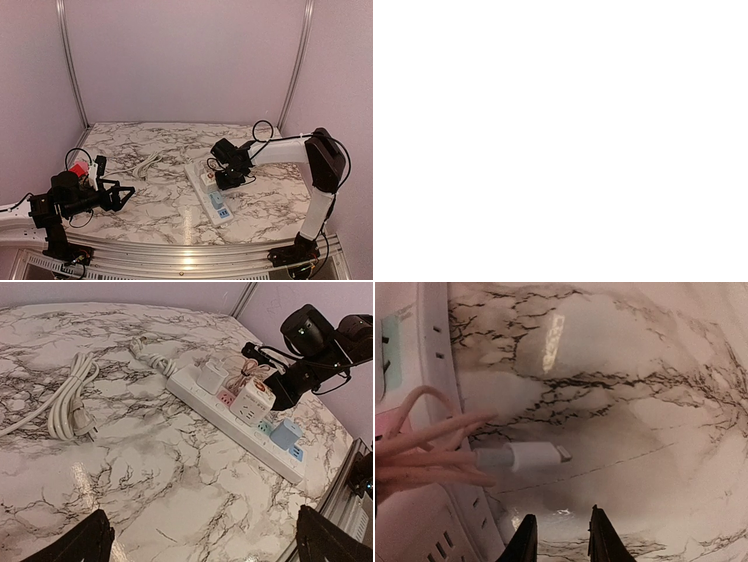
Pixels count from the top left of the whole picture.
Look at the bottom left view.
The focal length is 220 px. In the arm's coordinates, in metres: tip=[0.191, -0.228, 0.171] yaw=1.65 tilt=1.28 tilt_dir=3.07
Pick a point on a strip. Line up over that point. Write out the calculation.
Strip: pixel (190, 386)
Where the gripper would land: (138, 559)
Offset right in the image: about 0.042 m
Offset up in the image: about 0.282 m
Image right, in the arm's axes = (cos(yaw), sin(yaw)) = (cos(1.65), sin(1.65)) = (-0.079, 0.997)
Image up, in the arm's axes = (-sin(yaw), cos(yaw)) = (-0.997, -0.079)
Move = offset right * image right + offset up * image up = 0.042 * (-0.079, 0.997) + 0.282 * (-0.997, -0.079) = (-0.284, 0.020) m
Goal = tip + move = (0.191, -0.228) + (-0.284, 0.020) = (-0.093, -0.208) m
Length of the move = sqrt((-0.284)^2 + 0.020^2) = 0.285 m
Lined up before moving (within 0.02 m)? 0.285 >= 0.02, so no
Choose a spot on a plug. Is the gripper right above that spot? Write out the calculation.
Plug: pixel (253, 402)
Where the gripper would land: (138, 559)
Offset right in the image: about 0.140 m
Offset up in the image: about 0.244 m
Image right, in the arm's axes = (cos(yaw), sin(yaw)) = (cos(1.65), sin(1.65)) = (-0.079, 0.997)
Image up, in the arm's axes = (-sin(yaw), cos(yaw)) = (-0.997, -0.079)
Move = offset right * image right + offset up * image up = 0.140 * (-0.079, 0.997) + 0.244 * (-0.997, -0.079) = (-0.254, 0.120) m
Goal = tip + move = (0.191, -0.228) + (-0.254, 0.120) = (-0.063, -0.108) m
Length of the move = sqrt((-0.254)^2 + 0.120^2) = 0.281 m
Lined up (within 0.02 m)? 0.281 >= 0.02, so no
